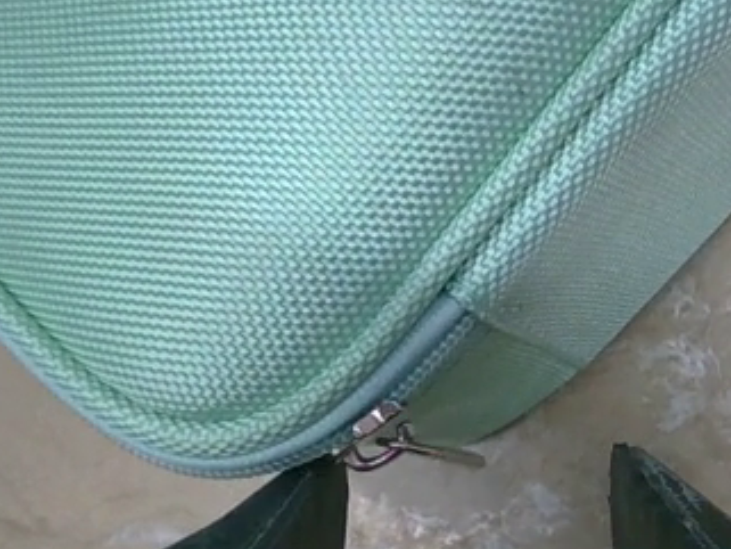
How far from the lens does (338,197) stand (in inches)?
4.65

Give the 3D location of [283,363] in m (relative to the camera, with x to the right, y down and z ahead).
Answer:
(-0.011, 0.012, 0.120)

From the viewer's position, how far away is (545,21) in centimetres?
11.4

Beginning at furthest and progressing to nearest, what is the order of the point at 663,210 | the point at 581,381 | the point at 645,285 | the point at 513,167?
the point at 581,381 > the point at 645,285 > the point at 663,210 > the point at 513,167

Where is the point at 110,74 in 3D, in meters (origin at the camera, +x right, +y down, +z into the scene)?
(-0.037, -0.029, 0.139)

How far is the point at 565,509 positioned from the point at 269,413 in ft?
0.325

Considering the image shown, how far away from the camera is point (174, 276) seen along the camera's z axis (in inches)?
5.00

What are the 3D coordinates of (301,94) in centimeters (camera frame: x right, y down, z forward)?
(-0.8, -2.4, 12.4)

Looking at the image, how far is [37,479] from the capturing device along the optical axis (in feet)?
0.832

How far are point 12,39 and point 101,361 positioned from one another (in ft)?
0.178

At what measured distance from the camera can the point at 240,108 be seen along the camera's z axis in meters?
0.128

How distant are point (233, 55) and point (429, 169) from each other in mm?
34

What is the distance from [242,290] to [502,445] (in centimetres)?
10.1

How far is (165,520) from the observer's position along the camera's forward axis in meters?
0.235

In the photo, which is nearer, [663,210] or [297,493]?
[297,493]

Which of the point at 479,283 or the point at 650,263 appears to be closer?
the point at 479,283

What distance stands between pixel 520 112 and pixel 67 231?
6.8 centimetres

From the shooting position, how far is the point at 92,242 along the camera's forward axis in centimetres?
13.5

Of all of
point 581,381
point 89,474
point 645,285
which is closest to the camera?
point 645,285

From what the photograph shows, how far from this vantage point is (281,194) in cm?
12.2

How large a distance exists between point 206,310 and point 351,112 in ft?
0.107

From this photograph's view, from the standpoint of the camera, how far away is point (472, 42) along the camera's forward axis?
0.115 meters

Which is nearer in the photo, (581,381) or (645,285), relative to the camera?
(645,285)
